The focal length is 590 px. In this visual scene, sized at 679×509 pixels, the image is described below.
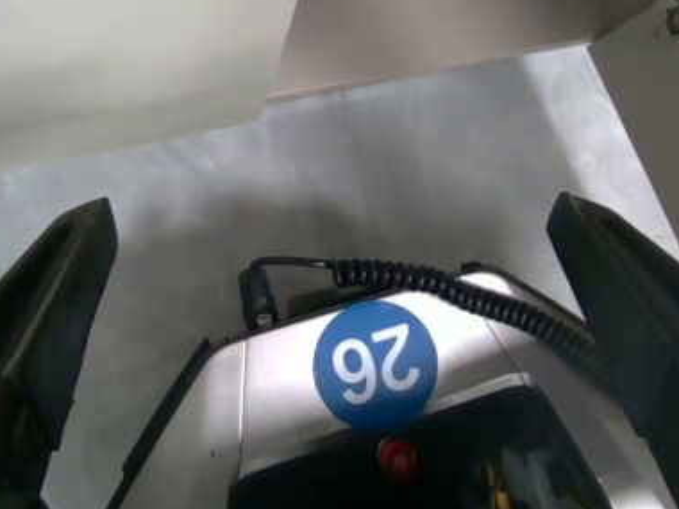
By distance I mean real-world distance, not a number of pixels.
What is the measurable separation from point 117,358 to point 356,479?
12.37 inches

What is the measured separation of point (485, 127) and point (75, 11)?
1.847 ft

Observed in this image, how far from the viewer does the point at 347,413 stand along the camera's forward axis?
0.441 metres

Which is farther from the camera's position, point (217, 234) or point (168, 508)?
point (217, 234)

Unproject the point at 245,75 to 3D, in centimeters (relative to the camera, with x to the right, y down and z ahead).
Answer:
(-6.8, -12.6, 40.4)

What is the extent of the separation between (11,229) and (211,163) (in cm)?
22.6

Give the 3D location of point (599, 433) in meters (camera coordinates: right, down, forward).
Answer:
(0.210, 0.146, 0.493)

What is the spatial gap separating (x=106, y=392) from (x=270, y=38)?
440 mm

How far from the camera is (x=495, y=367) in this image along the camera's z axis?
474mm

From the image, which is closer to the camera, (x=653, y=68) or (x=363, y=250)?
(x=653, y=68)

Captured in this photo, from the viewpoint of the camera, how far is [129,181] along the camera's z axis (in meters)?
0.622

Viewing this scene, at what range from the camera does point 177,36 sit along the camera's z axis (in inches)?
12.11

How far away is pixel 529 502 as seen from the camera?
0.494 m

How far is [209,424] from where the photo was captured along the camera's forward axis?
0.420 m

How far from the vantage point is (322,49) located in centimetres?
55.7

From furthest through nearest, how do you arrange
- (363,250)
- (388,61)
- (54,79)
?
1. (363,250)
2. (388,61)
3. (54,79)

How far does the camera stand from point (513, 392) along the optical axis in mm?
481

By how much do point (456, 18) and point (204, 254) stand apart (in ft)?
1.189

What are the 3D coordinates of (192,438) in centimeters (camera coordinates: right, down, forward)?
(-10.9, 13.5, 41.9)

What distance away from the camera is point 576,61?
76.7 cm

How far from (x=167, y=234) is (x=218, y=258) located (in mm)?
63

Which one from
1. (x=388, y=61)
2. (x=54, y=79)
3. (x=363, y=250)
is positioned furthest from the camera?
(x=363, y=250)

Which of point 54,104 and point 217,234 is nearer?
point 54,104
